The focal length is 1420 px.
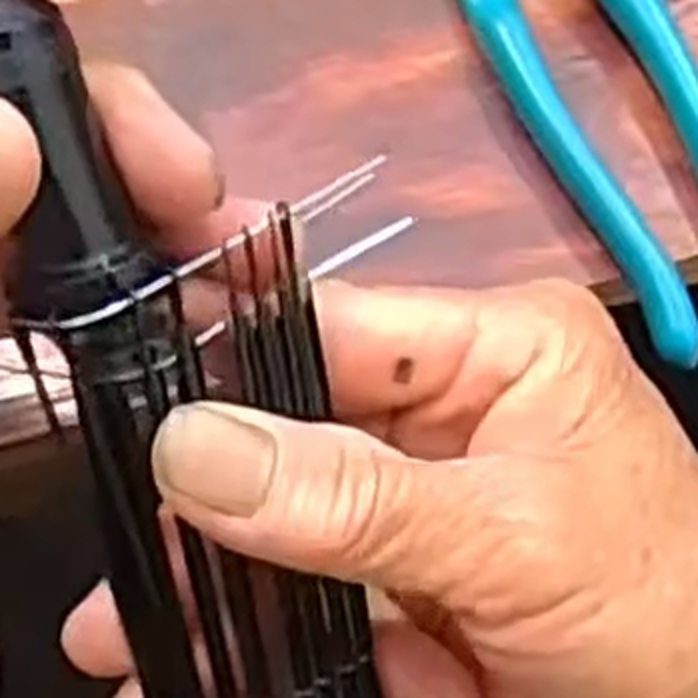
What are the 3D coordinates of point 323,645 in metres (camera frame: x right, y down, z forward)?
(-0.004, 0.052, 0.248)

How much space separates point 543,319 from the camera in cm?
24.1

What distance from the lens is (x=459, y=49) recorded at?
332 mm

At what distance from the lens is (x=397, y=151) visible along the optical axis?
0.32 m

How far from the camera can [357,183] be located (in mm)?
320

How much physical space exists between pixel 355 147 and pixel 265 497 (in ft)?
0.42

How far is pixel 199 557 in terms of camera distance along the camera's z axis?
23.2 cm

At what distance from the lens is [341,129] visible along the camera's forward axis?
1.079ft

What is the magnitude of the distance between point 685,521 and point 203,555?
0.257 feet

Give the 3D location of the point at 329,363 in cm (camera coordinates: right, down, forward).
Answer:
(-0.3, 0.2, 23.4)

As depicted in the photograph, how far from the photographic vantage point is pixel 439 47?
0.33m

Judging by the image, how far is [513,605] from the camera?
213mm

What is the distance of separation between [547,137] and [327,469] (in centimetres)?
12.6

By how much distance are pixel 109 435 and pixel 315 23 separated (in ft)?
0.50

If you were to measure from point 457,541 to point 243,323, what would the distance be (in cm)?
4.8

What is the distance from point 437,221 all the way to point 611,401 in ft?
0.30

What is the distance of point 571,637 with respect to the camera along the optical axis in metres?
0.21

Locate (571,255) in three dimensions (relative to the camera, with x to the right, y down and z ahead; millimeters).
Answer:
(49, -21, 309)
